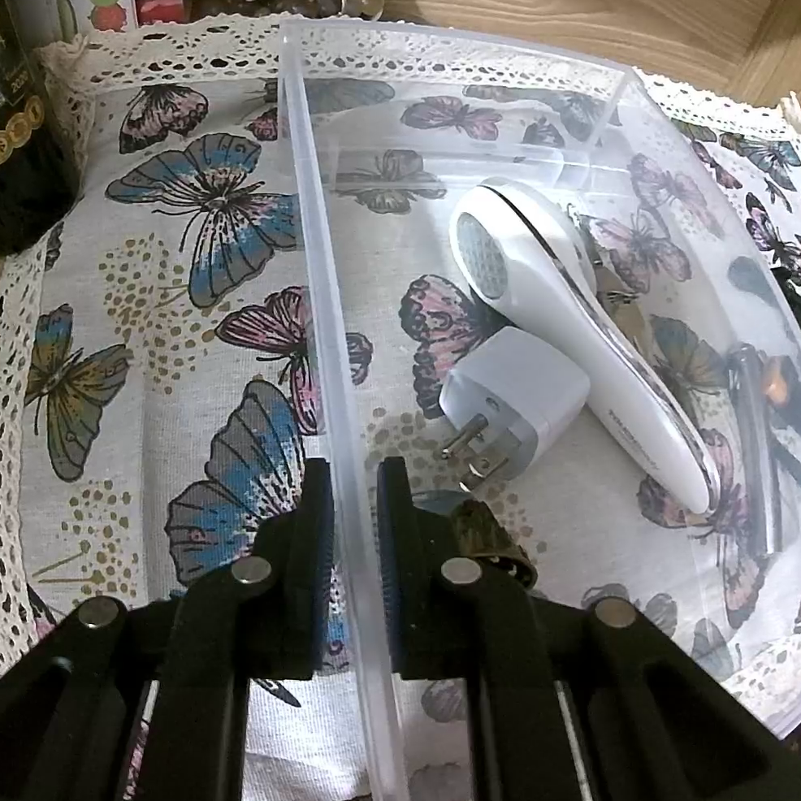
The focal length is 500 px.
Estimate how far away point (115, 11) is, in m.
0.176
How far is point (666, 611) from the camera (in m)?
0.140
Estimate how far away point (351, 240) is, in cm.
20.3
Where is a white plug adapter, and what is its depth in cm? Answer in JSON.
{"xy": [508, 400], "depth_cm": 13.4}
